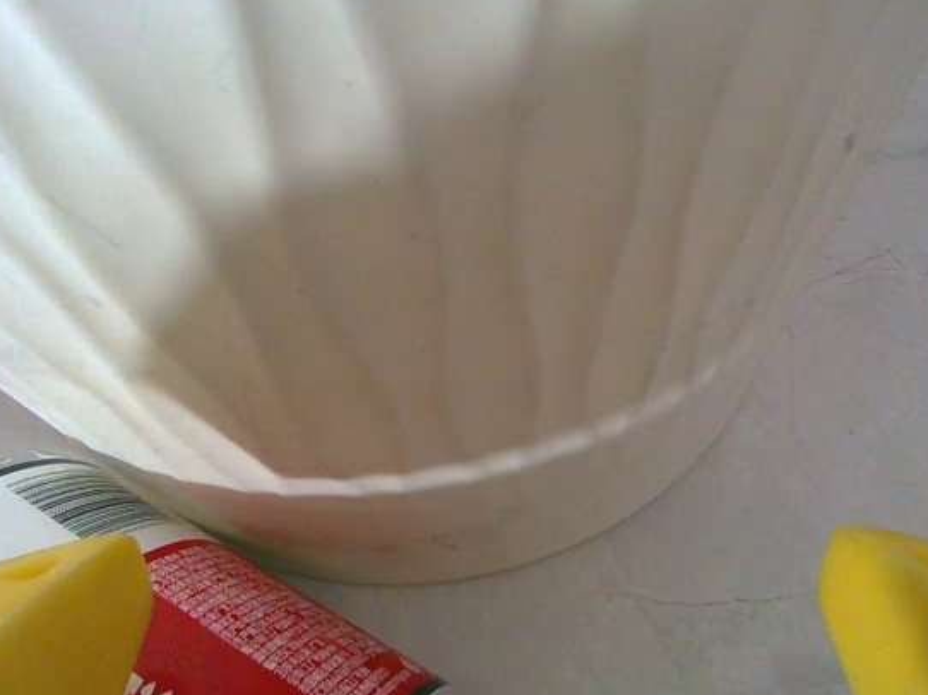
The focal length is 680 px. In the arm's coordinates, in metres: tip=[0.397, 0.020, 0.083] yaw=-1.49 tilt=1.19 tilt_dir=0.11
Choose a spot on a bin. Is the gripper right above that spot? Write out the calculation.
Bin: pixel (444, 243)
Spot straight below the gripper: (505, 691)
Error right in the image ≈ -0.001 m
Error up in the image ≈ 0.017 m
Image right, in the arm's axes = (cos(yaw), sin(yaw)) = (cos(-1.49), sin(-1.49)) = (0.081, -0.997)
Image up, in the arm's axes = (-sin(yaw), cos(yaw)) = (0.997, 0.081)
Move = error right × image right + error up × image up = -0.001 × (0.081, -0.997) + 0.017 × (0.997, 0.081) = (0.017, 0.002) m
Target = tip + move = (0.397, 0.020) + (0.017, 0.002) = (0.414, 0.022) m
Distance to move = √(0.017² + 0.002²) = 0.017 m
Lined up (within 0.02 m)? 0.017 < 0.02, so yes
